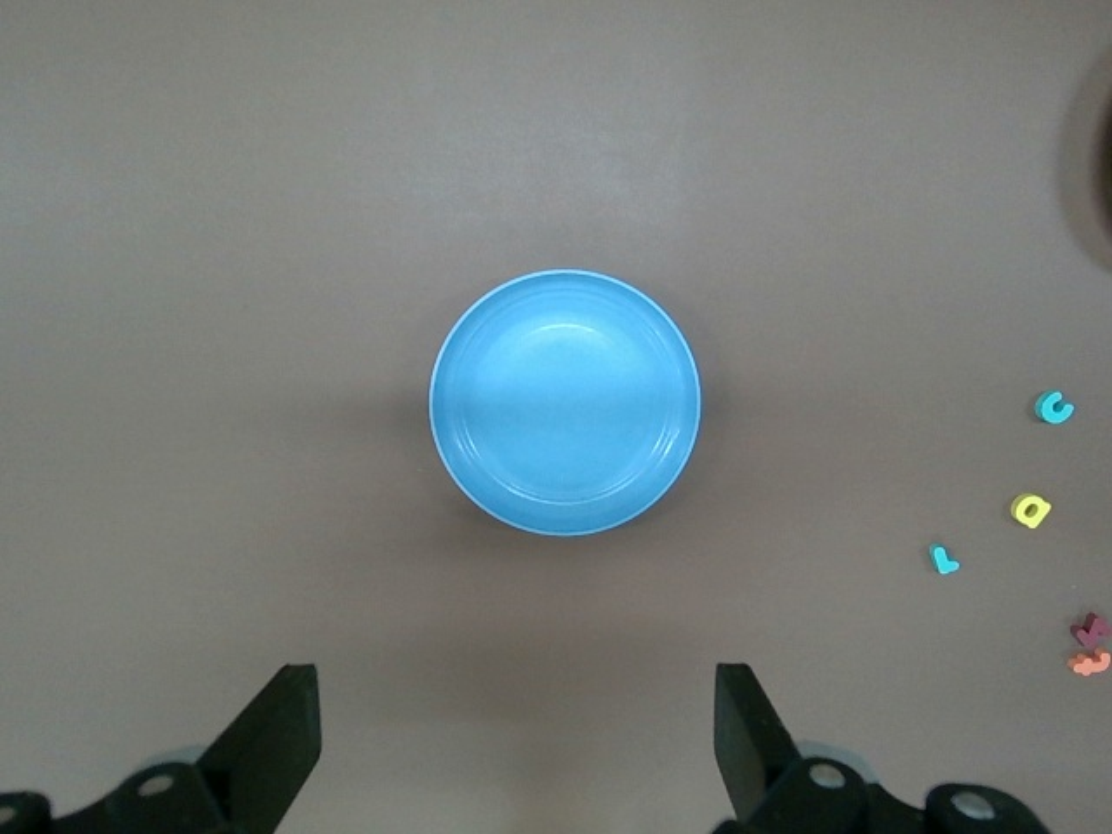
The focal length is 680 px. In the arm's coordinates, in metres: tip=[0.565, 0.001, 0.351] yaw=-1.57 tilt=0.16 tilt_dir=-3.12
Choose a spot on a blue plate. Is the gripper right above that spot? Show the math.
Blue plate: pixel (565, 386)
Where the gripper would land: (545, 391)
Error right in the picture ~ 0.015 m
Error up in the picture ~ 0.004 m
Picture right, in the arm's axes = (cos(yaw), sin(yaw)) = (cos(-1.57), sin(-1.57)) = (0.001, -1.000)
Picture up, in the arm's axes = (-sin(yaw), cos(yaw)) = (1.000, 0.001)
Move = error right * picture right + error up * picture up = 0.015 * (0.001, -1.000) + 0.004 * (1.000, 0.001) = (0.004, -0.015) m
Target = tip + move = (0.565, 0.001) + (0.004, -0.015) = (0.569, -0.014) m
Length of the move = sqrt(0.004**2 + (-0.015)**2) = 0.016 m
Lined up (within 0.02 m)? 0.016 < 0.02, so yes
